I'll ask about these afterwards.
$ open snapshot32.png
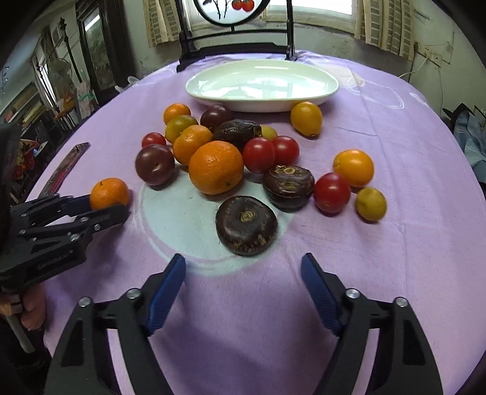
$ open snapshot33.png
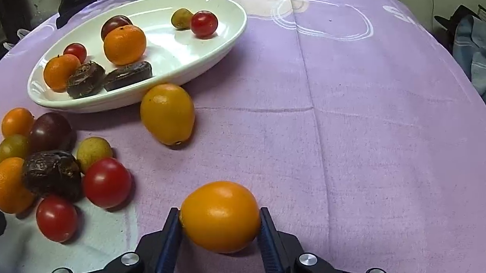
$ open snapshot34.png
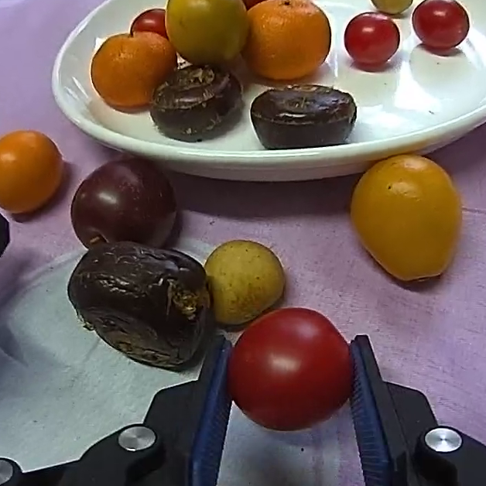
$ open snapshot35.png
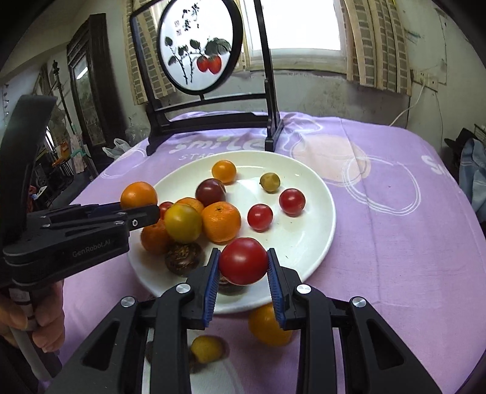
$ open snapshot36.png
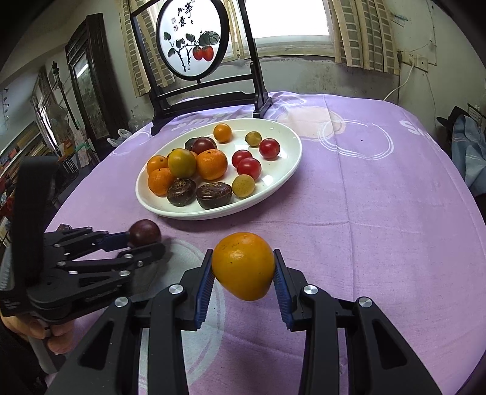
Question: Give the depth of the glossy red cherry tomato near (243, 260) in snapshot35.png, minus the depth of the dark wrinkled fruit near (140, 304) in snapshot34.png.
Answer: -2.2 centimeters.

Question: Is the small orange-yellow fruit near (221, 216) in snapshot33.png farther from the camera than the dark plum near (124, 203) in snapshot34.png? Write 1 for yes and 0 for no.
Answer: 0

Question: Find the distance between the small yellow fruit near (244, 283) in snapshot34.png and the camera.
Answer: 14.4 centimeters.

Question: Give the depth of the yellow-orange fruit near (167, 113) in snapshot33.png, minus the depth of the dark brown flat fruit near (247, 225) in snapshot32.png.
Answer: 2.4 centimeters.

